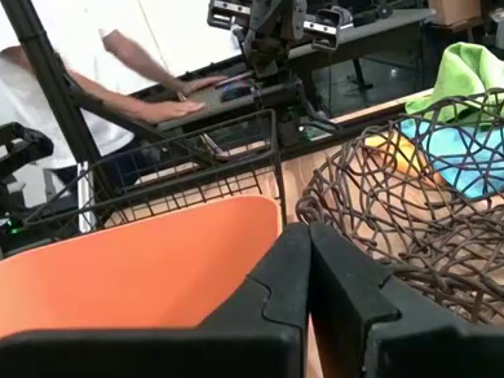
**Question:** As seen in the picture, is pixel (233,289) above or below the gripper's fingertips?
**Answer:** below

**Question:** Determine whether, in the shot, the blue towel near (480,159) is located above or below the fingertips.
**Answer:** above

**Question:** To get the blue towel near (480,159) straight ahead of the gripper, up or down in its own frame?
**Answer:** down

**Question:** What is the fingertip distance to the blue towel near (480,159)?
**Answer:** about 17.0in

